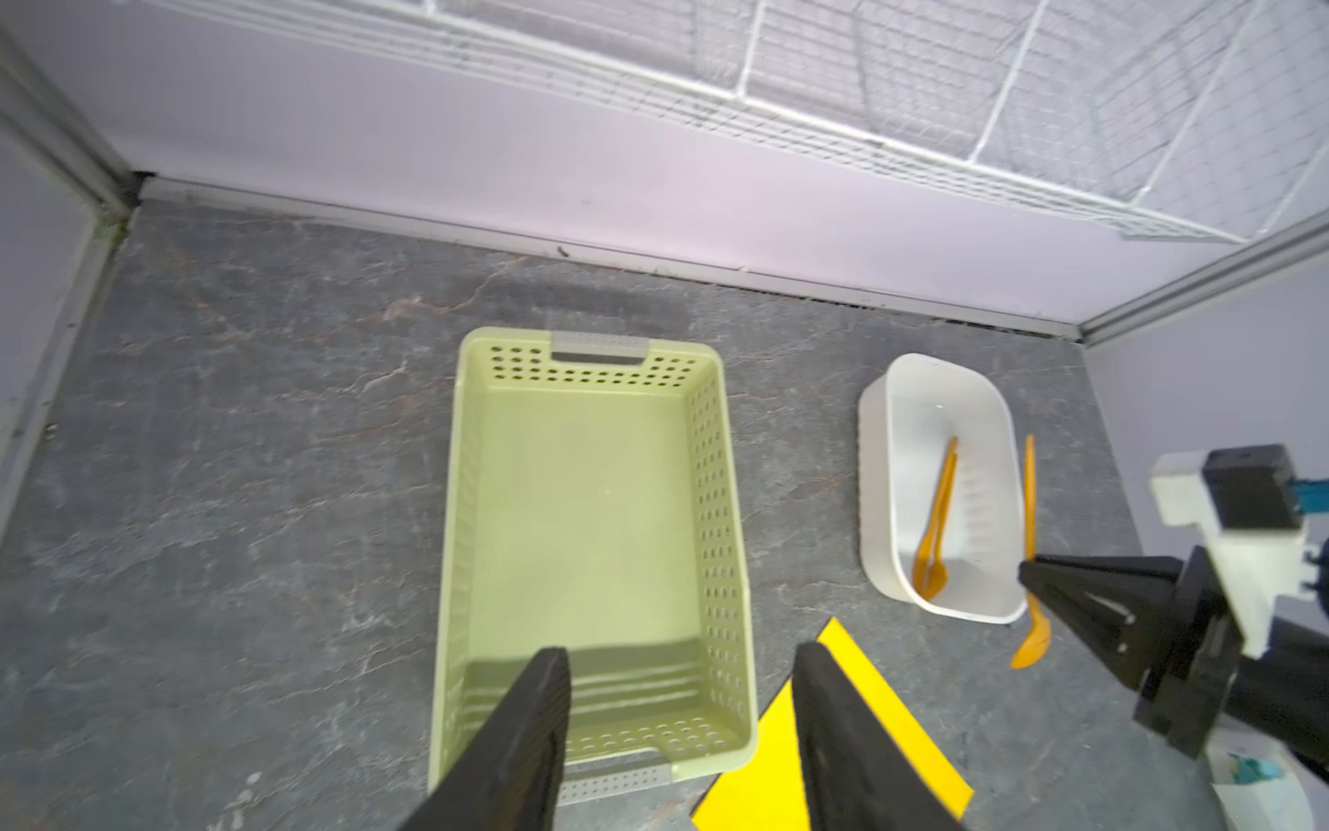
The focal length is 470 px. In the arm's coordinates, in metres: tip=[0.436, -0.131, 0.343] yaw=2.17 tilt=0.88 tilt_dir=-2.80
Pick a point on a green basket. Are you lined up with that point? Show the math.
Green basket: pixel (592, 538)
Spot straight below the gripper: (552, 626)
Offset right in the image ≈ 0.029 m
Offset up in the image ≈ 0.067 m
Image right, in the arm's axes = (cos(yaw), sin(yaw)) = (cos(2.17), sin(2.17)) = (-0.564, 0.826)
Image up, in the arm's axes = (-sin(yaw), cos(yaw)) = (-0.826, -0.564)
Move = offset right · image right + offset up · image up = 0.029 · (-0.564, 0.826) + 0.067 · (-0.826, -0.564) = (-0.072, -0.014) m
Goal = tip + move = (0.436, -0.131) + (-0.072, -0.014) = (0.364, -0.145) m
Distance to move = √((-0.072)² + (-0.014)²) = 0.073 m
Lined up (within 0.02 m)? 0.073 ≥ 0.02, so no
